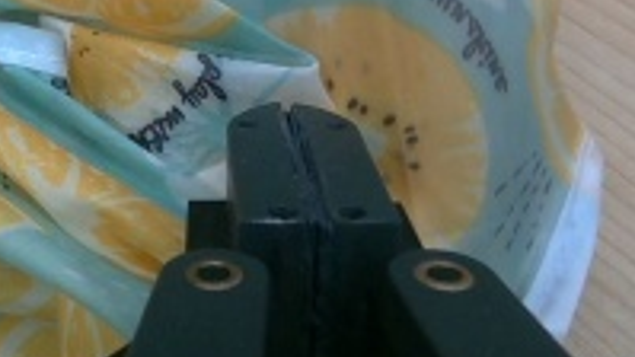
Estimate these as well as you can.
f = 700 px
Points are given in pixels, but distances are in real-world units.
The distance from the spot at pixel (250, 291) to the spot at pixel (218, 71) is 61 mm.
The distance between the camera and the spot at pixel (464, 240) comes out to 121 mm.
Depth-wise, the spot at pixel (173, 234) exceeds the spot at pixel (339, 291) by 33 mm.
